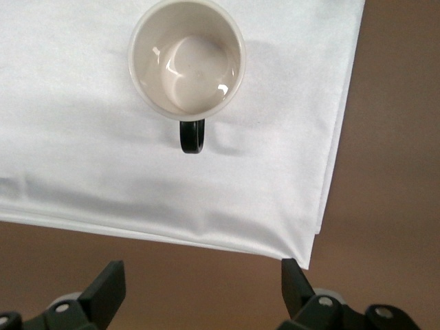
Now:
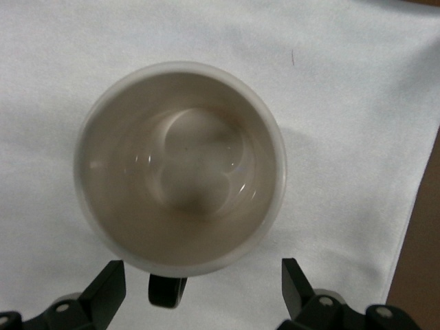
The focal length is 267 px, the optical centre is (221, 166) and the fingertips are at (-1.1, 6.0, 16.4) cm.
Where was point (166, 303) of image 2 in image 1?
[192, 148]
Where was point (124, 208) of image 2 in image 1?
[158, 100]
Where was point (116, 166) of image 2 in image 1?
[148, 76]
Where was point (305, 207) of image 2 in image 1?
[275, 94]
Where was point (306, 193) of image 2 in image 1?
[275, 84]
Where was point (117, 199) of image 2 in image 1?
[152, 94]
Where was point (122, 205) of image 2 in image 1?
[156, 98]
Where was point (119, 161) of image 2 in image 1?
[149, 73]
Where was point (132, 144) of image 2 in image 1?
[154, 63]
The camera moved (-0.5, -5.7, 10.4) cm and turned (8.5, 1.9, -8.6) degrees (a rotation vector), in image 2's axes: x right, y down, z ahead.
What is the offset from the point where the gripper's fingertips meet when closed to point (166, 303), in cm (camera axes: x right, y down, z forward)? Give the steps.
Same point in image 1: (192, 148)
Lens distortion: small
Without the rotation = (192, 148) rotated by (-8.5, -1.9, 8.6) degrees = (183, 183)
Parallax in y = 183 − 303 = -120 px
Pixels from centre = 183 − 166 = 17 px
Depth = (focal length × move down − pixels from centre × move ahead) / parallax = (267 × (-5.7) − 17 × 10.4) / (-120) = (-1521.9 − 176.8) / (-120) = -1698.7 / (-120) = 14.2 cm
Right of the camera = (x − centre x) × depth / focal length = (166 − 221) × 14.2 / 267 = -2.9 cm
Down from the camera = (y − centre y) × depth / focal length = (303 − 166) × 14.2 / 267 = 7.3 cm
From the fingertips = (right, down, depth) − fingertips = (-2.9, 7.3, 14.2) − (-1.1, 6.0, 16.4) = (-1.8, 1.3, -2.2) cm
Would closing now pinch that exact spot? maybe
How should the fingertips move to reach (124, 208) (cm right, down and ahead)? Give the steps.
Same point in image 1: (158, 100)
Lens distortion: small
Without the rotation = (158, 100) rotated by (-8.5, -1.9, 8.6) degrees = (158, 131)
Parallax in y = 131 − 208 = -77 px
Pixels from centre = 131 − 166 = -35 px
Depth = (focal length × move down − pixels from centre × move ahead) / parallax = (267 × (-5.7) − (-35) × 10.4) / (-77) = (-1521.9 − (-364)) / (-77) = -1157.9 / (-77) = 15.0 cm
Right of the camera = (x − centre x) × depth / focal length = (124 − 221) × 15.0 / 267 = -5.4 cm
Down from the camera = (y − centre y) × depth / focal length = (208 − 166) × 15.0 / 267 = 2.4 cm
From the fingertips = (right, down, depth) − fingertips = (-5.4, 2.4, 15.0) − (-1.1, 6.0, 16.4) = (-4.3, -3.6, -1.4) cm
Would closing now pinch that exact spot? no
